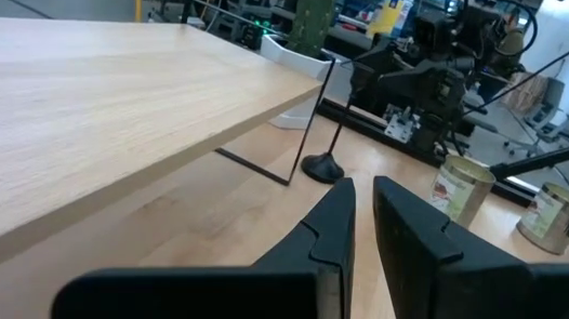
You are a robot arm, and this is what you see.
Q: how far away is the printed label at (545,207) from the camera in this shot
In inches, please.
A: 21.7
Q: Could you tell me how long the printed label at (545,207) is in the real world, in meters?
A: 0.061
